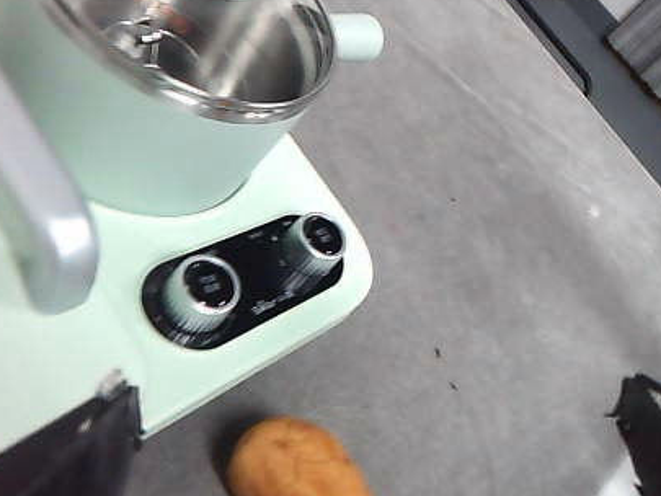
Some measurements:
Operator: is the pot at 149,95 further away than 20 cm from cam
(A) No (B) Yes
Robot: B
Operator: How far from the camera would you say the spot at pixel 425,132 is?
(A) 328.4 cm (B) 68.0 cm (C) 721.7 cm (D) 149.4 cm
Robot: B
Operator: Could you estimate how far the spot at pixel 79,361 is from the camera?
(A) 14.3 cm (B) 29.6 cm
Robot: B
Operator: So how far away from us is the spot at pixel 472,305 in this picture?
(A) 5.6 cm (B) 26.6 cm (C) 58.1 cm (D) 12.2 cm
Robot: C
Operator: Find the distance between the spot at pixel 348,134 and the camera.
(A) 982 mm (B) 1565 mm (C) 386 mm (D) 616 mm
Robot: D
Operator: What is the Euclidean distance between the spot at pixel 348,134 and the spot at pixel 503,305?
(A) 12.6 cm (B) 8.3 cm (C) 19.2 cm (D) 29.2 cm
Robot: C
